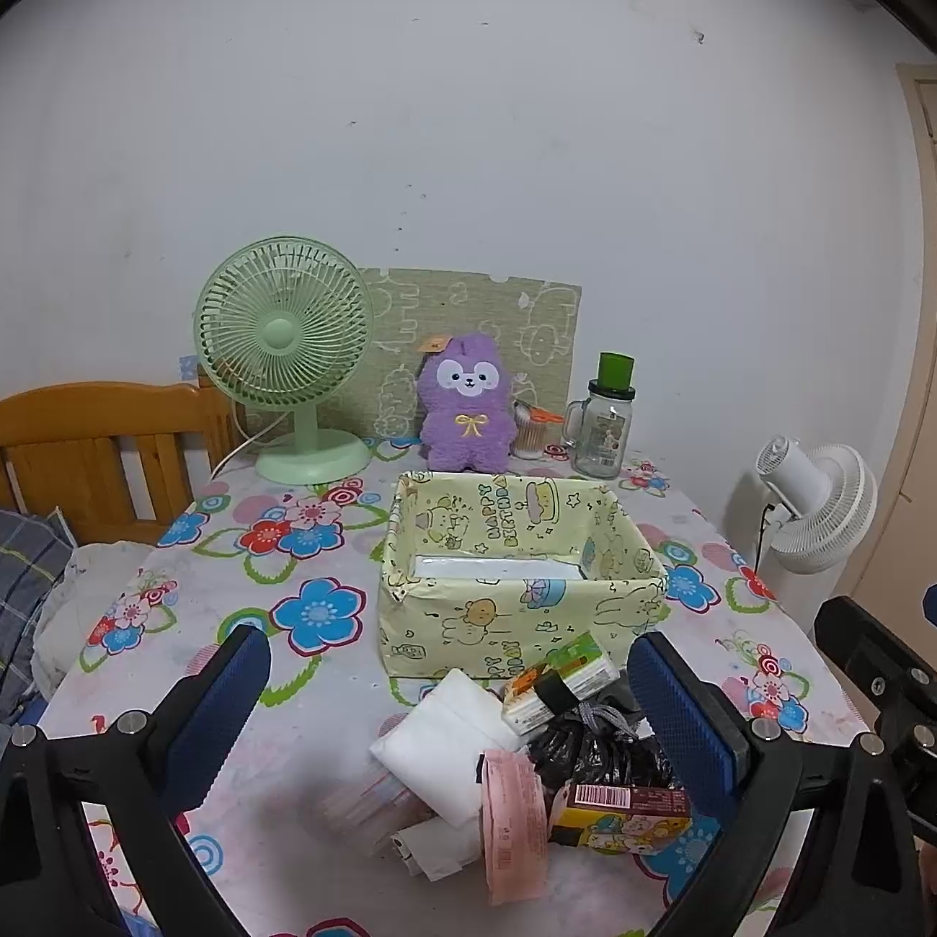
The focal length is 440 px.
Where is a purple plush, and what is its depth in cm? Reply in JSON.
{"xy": [465, 385], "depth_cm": 61.8}
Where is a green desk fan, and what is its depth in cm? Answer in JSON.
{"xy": [285, 311], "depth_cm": 43.3}
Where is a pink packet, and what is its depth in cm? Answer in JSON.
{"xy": [513, 811], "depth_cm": 19.4}
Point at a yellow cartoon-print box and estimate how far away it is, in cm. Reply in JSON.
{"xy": [493, 629], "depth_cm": 28.0}
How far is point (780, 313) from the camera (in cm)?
65.8
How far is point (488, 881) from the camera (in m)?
0.16
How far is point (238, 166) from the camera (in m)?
0.50
